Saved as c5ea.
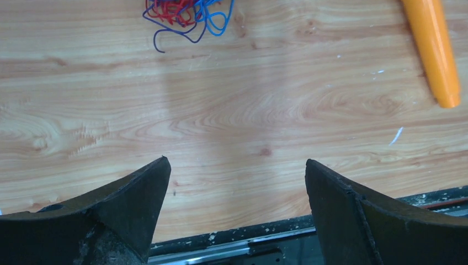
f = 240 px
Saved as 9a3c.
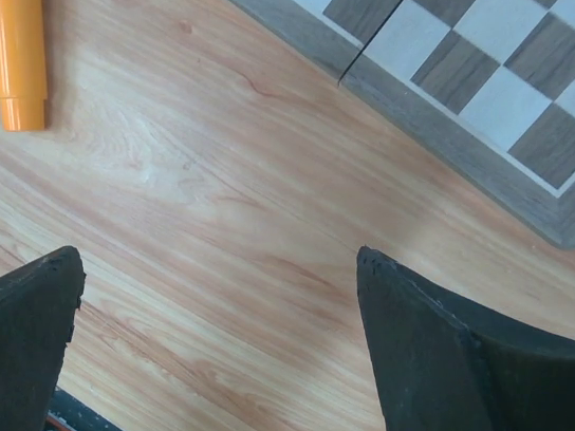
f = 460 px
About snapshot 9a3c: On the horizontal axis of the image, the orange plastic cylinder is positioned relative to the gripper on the left.
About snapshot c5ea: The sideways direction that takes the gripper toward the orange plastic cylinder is right.
